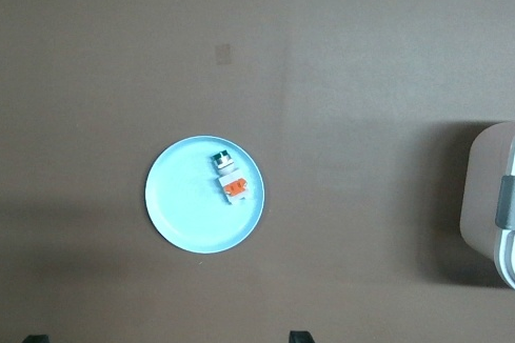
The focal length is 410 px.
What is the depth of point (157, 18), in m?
0.608
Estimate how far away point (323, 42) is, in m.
0.600
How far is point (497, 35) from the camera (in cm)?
58.4
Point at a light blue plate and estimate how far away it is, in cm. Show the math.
Pixel: (191, 212)
Edge pixels: (145, 194), (263, 194)
Size in the image = 263 - 145 = 118 px
Actual size ≈ 18.3 cm
Depth = focal length · actual size / size in the image = 410 · 18.3 / 118 = 63.6 cm
